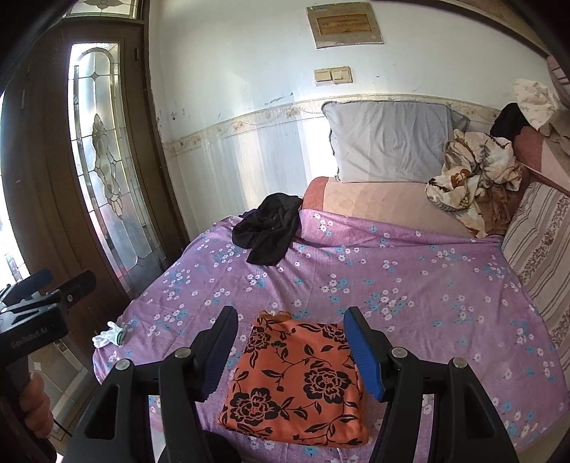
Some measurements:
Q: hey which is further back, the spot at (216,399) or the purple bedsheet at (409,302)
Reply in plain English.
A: The more distant is the purple bedsheet at (409,302).
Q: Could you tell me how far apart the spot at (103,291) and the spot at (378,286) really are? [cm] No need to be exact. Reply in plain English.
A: About 116 centimeters apart.
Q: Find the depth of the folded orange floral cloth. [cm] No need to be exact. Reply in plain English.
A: 31 centimeters from the camera.
